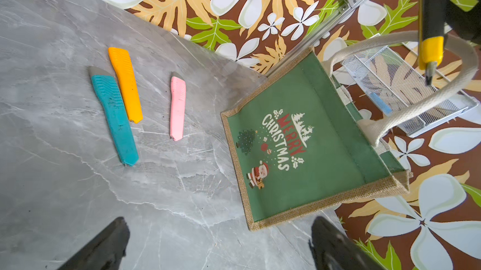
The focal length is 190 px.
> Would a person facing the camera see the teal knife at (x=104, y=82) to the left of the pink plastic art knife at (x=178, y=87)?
no
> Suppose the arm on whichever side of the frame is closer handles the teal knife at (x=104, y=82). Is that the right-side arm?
no
